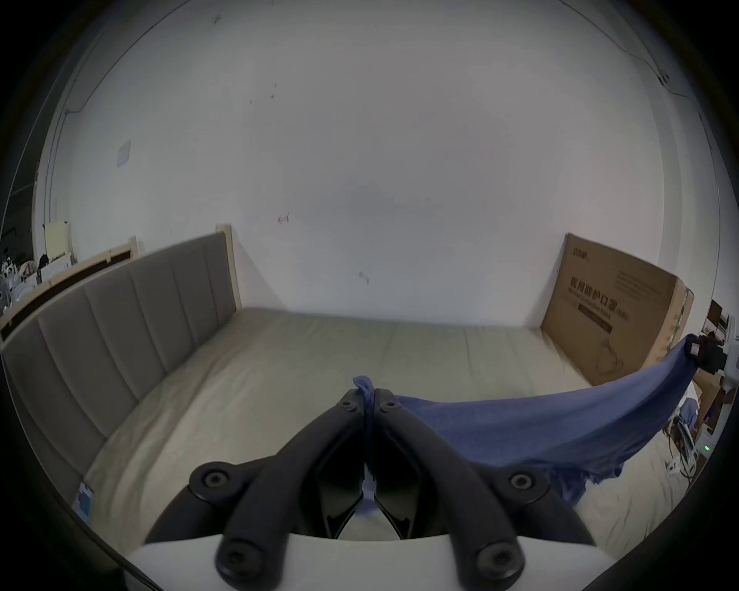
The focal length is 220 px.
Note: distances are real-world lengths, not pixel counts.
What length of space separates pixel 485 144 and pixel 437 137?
19.5cm

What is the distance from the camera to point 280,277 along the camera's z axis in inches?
34.74

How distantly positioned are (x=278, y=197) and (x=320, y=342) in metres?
0.581

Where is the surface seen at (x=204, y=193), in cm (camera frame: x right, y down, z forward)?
(-75.7, -46.9, 73.5)

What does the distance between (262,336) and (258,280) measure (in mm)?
295

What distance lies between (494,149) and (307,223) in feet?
2.598

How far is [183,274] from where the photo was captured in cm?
54.6

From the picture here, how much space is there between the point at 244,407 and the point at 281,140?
0.908 meters

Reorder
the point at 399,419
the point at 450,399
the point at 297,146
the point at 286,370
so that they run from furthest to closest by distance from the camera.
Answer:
the point at 297,146 > the point at 286,370 > the point at 450,399 > the point at 399,419

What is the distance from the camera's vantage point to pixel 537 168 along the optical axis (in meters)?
0.624

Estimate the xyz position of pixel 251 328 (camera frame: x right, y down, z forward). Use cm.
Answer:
(-46.2, 12.4, 76.9)

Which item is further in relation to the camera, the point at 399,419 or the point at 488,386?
the point at 488,386

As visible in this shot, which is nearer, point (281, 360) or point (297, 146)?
point (281, 360)

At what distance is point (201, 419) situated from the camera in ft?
1.181

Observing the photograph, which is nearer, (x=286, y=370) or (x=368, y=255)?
(x=286, y=370)

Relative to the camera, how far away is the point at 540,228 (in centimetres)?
72.5

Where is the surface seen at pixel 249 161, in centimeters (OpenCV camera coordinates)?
(-49.1, -55.1, 69.2)

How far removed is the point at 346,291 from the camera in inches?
35.12

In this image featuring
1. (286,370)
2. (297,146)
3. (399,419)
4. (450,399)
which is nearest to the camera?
(399,419)

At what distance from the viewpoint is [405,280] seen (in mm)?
858

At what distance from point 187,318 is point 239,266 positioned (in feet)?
1.204

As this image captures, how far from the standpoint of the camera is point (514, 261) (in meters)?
0.794

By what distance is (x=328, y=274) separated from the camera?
0.868 metres
